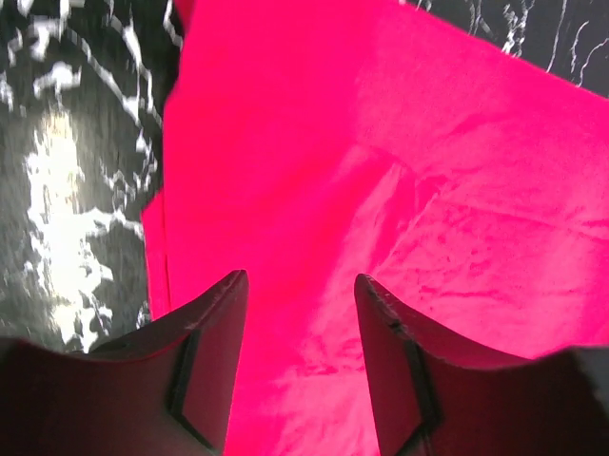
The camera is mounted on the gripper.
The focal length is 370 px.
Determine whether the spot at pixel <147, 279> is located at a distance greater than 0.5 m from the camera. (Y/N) N.
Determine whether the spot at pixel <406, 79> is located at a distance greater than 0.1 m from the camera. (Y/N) Y.
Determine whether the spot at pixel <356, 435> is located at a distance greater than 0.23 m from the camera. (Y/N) Y.
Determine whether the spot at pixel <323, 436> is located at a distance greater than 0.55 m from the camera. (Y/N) N.
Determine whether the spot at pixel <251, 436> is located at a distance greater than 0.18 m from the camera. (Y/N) Y.
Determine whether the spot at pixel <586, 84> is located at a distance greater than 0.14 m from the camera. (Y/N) Y.
